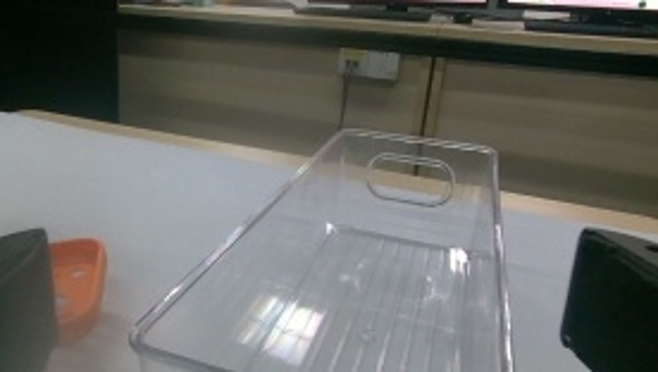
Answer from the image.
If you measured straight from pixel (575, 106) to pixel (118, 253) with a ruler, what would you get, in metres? 1.4
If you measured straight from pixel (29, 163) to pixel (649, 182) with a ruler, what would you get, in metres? 1.5
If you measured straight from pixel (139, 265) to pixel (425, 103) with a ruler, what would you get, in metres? 1.3
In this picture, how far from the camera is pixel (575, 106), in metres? 1.4
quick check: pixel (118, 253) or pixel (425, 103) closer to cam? pixel (118, 253)
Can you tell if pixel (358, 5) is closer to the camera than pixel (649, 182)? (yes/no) no
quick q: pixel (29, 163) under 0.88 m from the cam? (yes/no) yes
